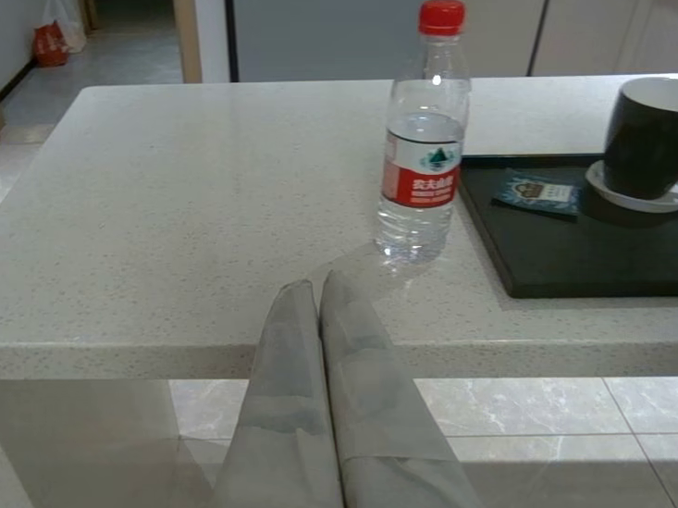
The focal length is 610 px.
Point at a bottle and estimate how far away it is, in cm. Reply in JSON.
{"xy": [431, 87], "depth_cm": 45.2}
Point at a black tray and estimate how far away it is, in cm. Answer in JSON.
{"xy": [620, 254], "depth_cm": 55.0}
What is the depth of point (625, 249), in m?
0.56
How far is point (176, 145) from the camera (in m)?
0.76
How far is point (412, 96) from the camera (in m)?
0.46
